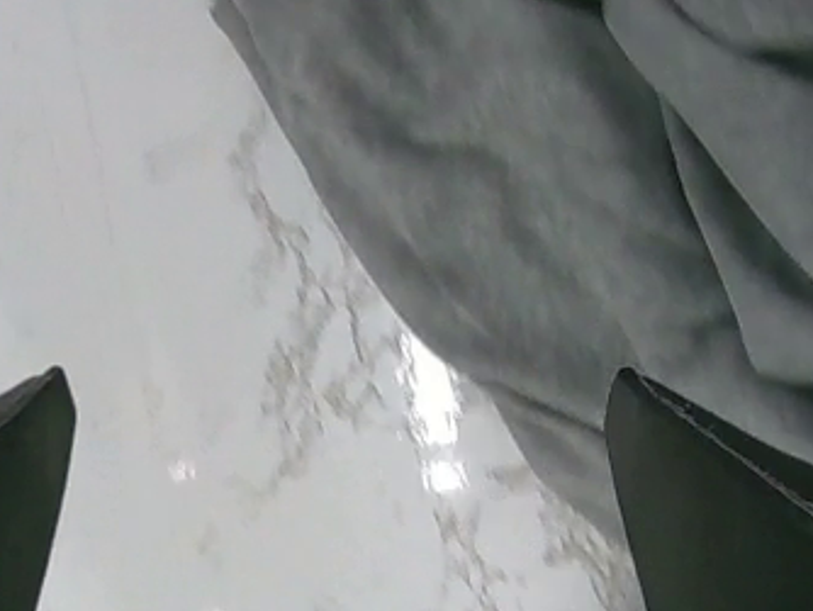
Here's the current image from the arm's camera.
The left-right offset of the grey cloth at column 680, row 20 with respect to the end effector is 7.4 centimetres to the right.
The image puts the grey cloth at column 680, row 20 at a depth of 20.5 centimetres.
